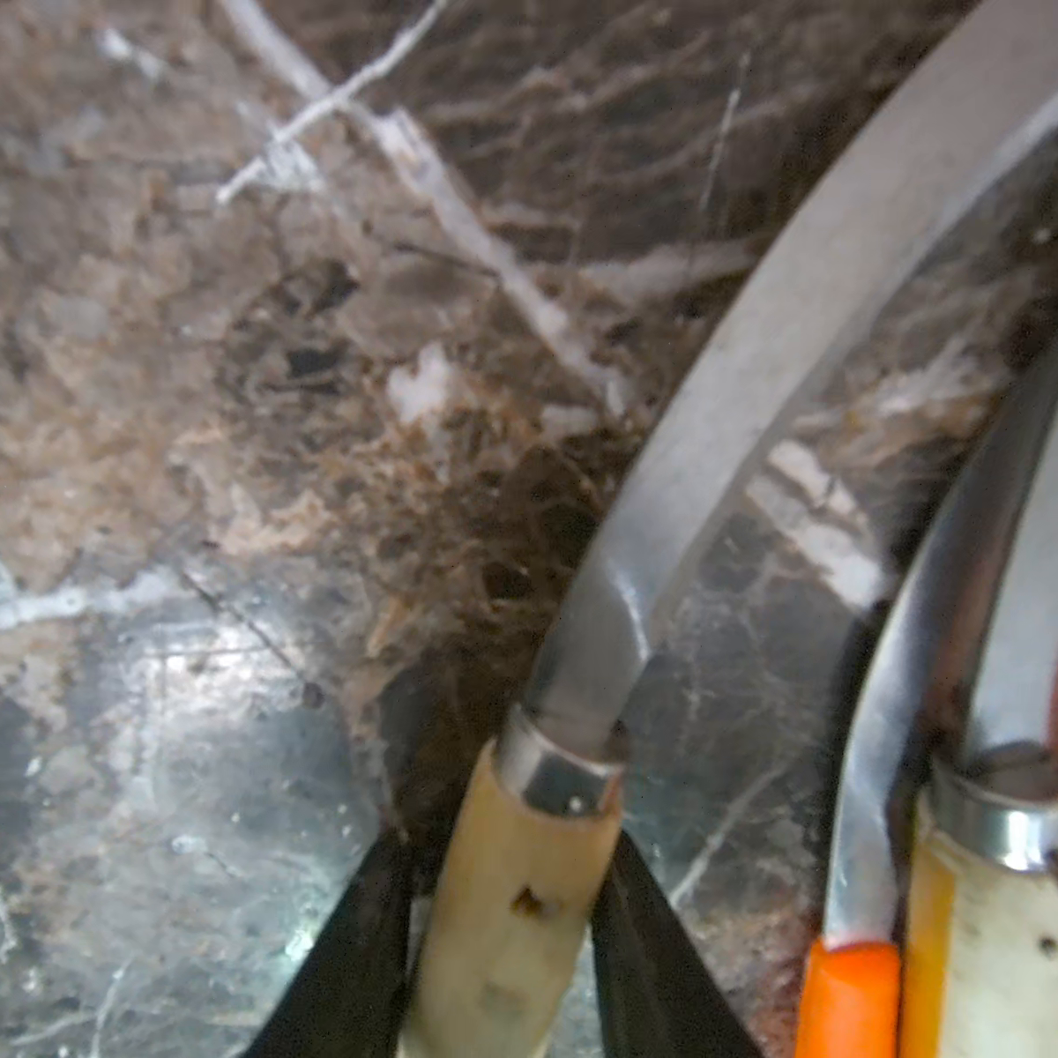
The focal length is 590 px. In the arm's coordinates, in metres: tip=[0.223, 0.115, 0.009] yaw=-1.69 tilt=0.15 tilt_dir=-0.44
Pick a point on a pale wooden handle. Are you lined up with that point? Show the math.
Pale wooden handle: at (529, 861)
Where the gripper would land: (503, 864)
Gap right in the picture ~ 0.003 m
Gap up in the picture ~ 0.018 m
Picture right, in the arm's axes = (cos(yaw), sin(yaw)) = (cos(-1.69), sin(-1.69)) = (-0.119, -0.993)
Picture up, in the arm's axes = (-sin(yaw), cos(yaw)) = (0.993, -0.119)
Move = gap right * picture right + gap up * picture up = 0.003 * (-0.119, -0.993) + 0.018 * (0.993, -0.119) = (0.018, -0.005) m
New position = tip + move = (0.223, 0.115) + (0.018, -0.005) = (0.241, 0.110) m
Distance to move = sqrt(0.018**2 + (-0.005)**2) = 0.019 m
Lined up (within 0.02 m)? 0.019 < 0.02, so yes
